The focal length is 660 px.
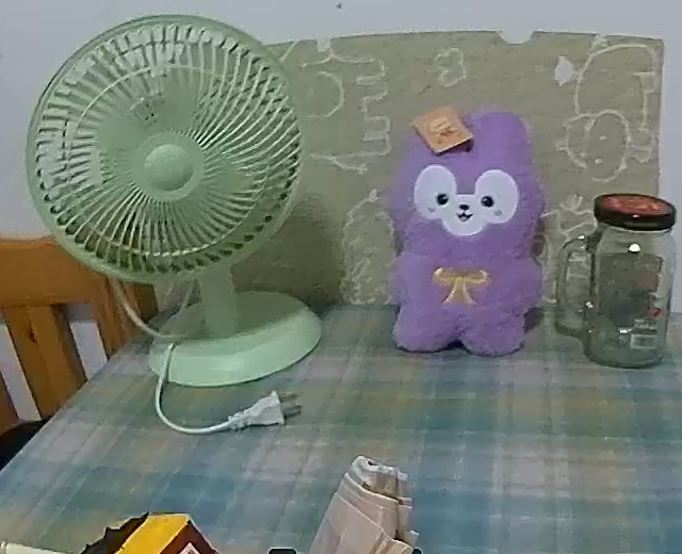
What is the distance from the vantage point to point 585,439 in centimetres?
45.0

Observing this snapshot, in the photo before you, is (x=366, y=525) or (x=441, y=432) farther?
(x=441, y=432)

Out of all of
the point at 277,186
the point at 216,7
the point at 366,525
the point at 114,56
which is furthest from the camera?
the point at 216,7

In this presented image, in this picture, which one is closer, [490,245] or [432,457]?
[432,457]

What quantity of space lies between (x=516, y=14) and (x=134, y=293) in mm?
511

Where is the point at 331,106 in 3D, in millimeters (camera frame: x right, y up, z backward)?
(-9, 172, -643)

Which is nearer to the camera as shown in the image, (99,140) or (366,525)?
(366,525)

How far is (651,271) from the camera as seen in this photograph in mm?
505

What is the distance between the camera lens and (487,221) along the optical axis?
0.56 m

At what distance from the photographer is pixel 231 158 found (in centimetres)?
48.7

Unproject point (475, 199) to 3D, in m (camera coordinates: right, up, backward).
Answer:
(0.116, 0.069, -0.564)

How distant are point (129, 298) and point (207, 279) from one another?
173 millimetres

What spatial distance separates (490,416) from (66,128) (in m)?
0.39

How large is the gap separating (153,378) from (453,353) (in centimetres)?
28.4

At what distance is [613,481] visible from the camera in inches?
15.89

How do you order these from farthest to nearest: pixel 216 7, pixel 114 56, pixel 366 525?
pixel 216 7
pixel 114 56
pixel 366 525

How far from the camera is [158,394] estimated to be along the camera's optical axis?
22.23 inches

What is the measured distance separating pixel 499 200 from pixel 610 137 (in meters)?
0.14

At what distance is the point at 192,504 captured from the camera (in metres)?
0.43

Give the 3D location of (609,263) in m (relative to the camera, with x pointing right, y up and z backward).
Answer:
(0.223, 0.018, -0.519)

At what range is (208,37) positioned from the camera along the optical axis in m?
0.46

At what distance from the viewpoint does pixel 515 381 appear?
0.53m

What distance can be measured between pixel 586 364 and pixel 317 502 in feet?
0.91
